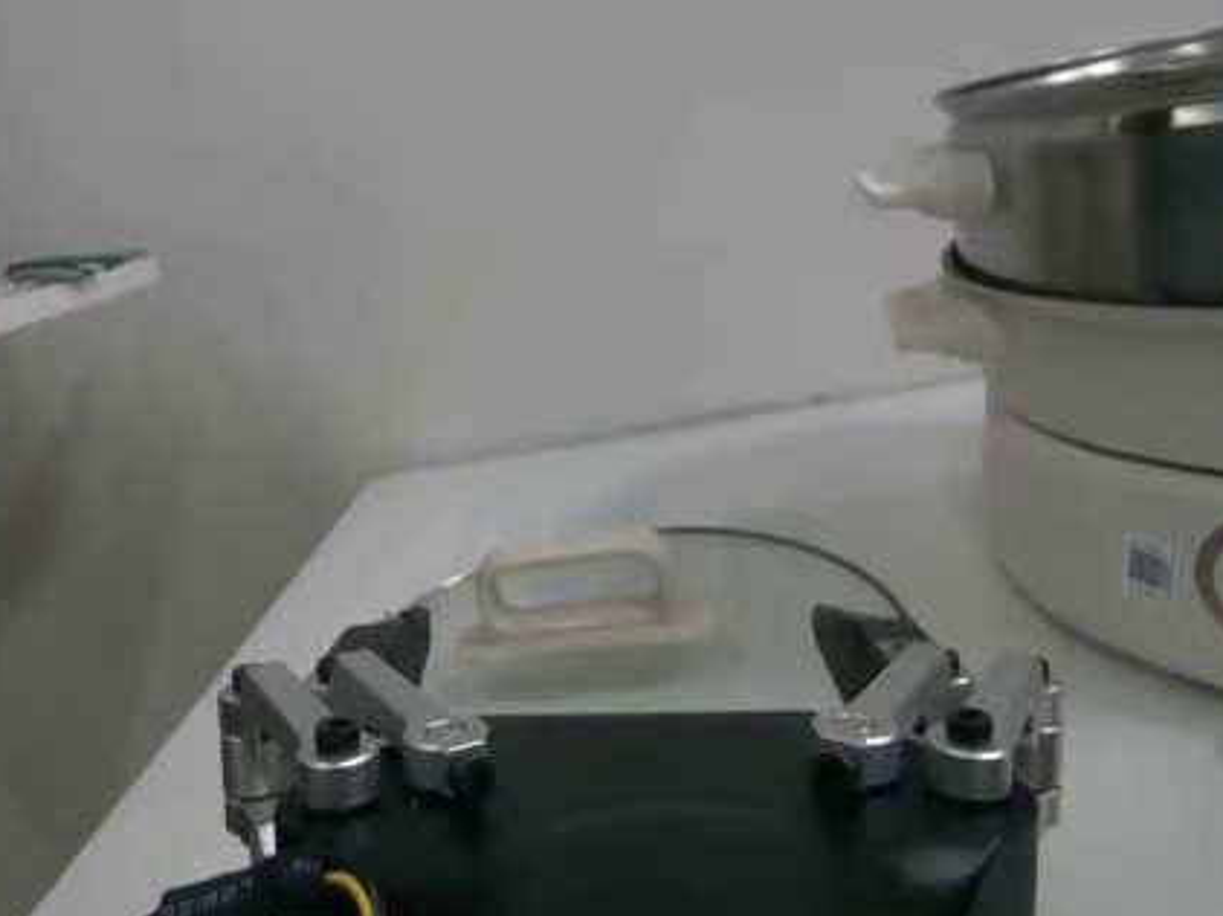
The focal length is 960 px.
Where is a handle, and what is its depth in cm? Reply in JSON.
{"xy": [943, 181], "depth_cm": 37.0}
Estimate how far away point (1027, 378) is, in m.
0.367
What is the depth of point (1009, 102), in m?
0.335
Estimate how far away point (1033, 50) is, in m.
0.644
